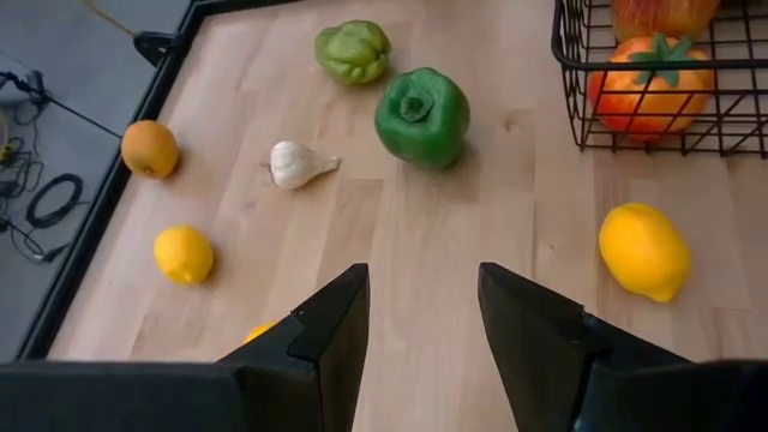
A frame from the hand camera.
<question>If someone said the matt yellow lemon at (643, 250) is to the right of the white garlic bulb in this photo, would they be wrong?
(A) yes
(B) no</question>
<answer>(B)</answer>
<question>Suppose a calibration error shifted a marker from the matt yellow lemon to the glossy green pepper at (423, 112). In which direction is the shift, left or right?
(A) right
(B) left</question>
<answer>(B)</answer>
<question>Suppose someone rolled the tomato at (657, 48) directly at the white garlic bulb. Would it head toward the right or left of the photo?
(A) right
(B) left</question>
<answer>(B)</answer>
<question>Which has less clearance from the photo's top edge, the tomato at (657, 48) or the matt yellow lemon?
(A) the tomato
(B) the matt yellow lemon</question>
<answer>(A)</answer>
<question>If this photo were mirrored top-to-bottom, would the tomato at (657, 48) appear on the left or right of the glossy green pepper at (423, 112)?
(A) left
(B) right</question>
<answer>(B)</answer>
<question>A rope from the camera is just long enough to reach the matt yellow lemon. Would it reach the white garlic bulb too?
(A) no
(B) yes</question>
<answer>(A)</answer>
